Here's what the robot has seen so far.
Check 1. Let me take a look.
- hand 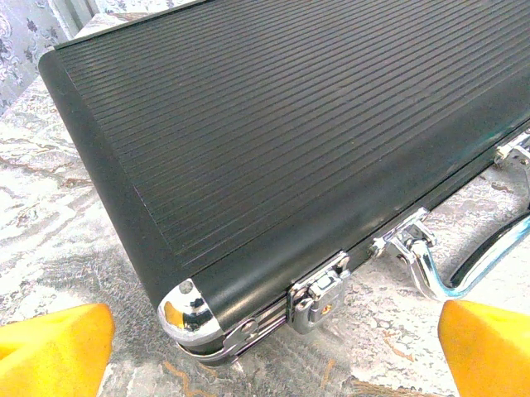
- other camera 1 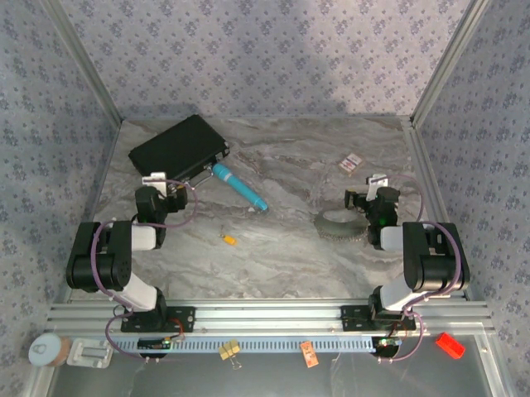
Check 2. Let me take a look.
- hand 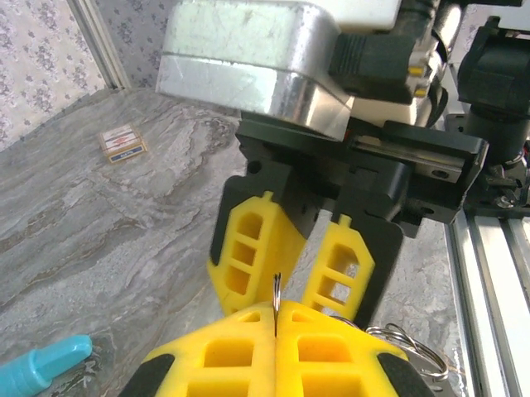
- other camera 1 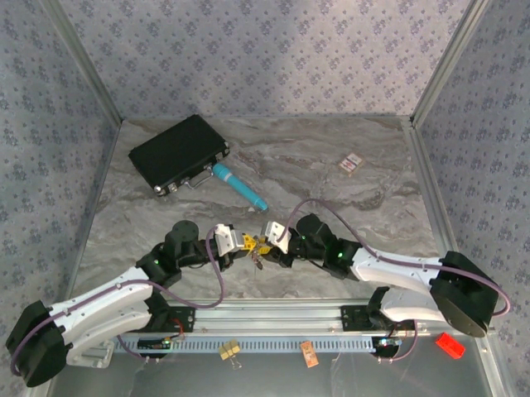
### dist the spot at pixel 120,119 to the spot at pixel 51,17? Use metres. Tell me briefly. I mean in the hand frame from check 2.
Straight line: 0.29 m.

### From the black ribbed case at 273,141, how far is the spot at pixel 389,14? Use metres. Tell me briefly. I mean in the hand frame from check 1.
I get 0.13 m.

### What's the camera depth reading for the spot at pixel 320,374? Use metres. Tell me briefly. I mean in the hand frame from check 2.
The camera is 0.06 m from the spot at pixel 320,374.

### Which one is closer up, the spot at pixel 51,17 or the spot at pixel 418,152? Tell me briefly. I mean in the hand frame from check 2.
That would be the spot at pixel 418,152.

